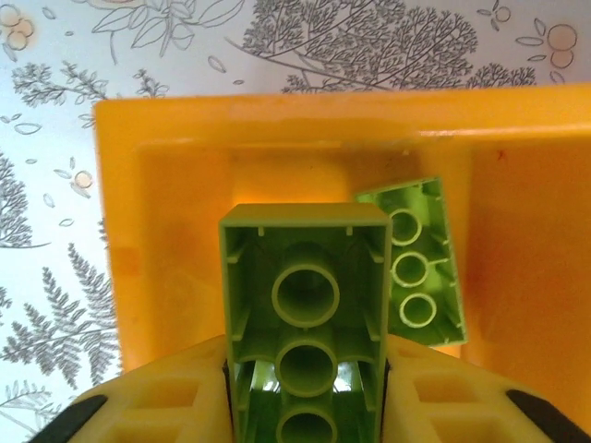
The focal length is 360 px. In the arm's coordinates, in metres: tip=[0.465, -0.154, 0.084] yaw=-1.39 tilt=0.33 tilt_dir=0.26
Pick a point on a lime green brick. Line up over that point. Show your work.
Lime green brick: at (305, 278)
Spot straight below the gripper: (305, 353)
Gap right in the picture ~ 0.000 m
Gap up in the picture ~ 0.021 m
Picture right, in the arm's axes = (cos(yaw), sin(yaw)) = (cos(-1.39), sin(-1.39)) = (0.180, -0.984)
Picture up, in the arm's axes = (-sin(yaw), cos(yaw)) = (0.984, 0.180)
Move = gap right * picture right + gap up * picture up = 0.000 * (0.180, -0.984) + 0.021 * (0.984, 0.180) = (0.021, 0.004) m
Goal = tip + move = (0.465, -0.154) + (0.021, 0.004) = (0.486, -0.150) m
Distance to move = sqrt(0.021**2 + 0.004**2) = 0.021 m
Lined up to begin with (within 0.02 m)? 0.021 >= 0.02, so no
